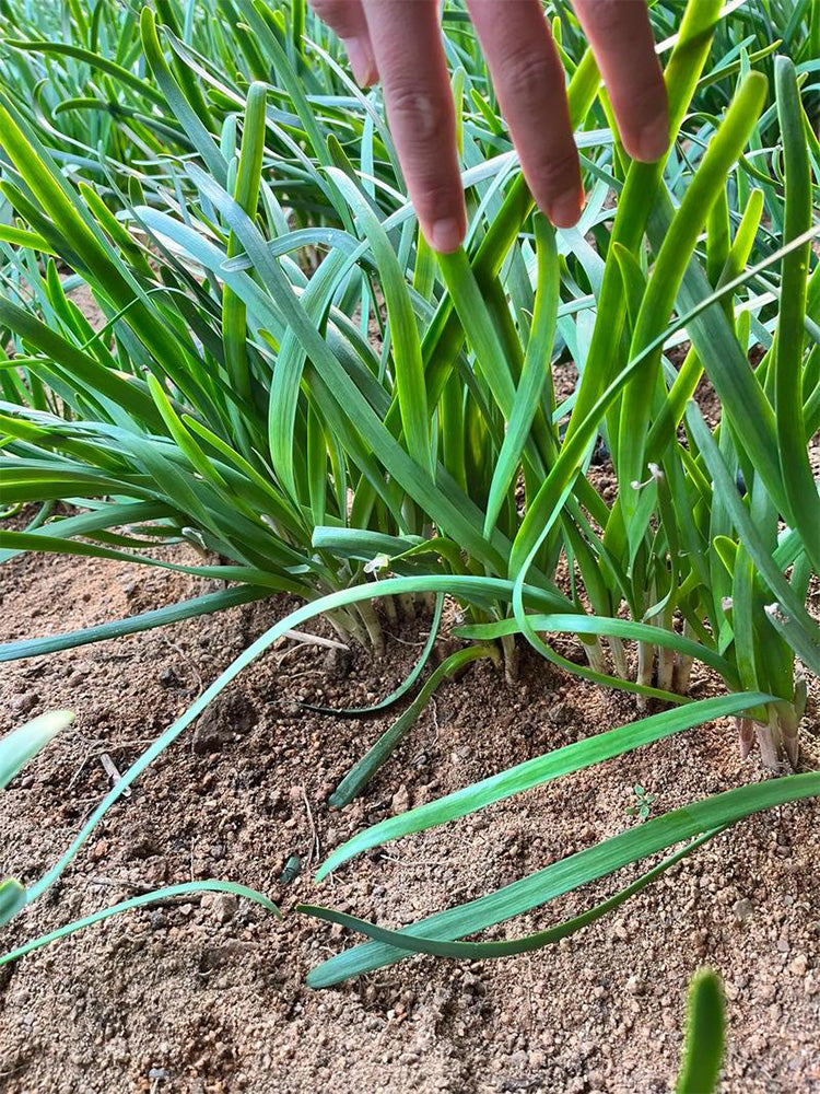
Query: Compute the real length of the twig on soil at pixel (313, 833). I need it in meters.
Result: 0.032 meters
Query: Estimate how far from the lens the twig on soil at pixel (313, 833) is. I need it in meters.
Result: 0.454 meters
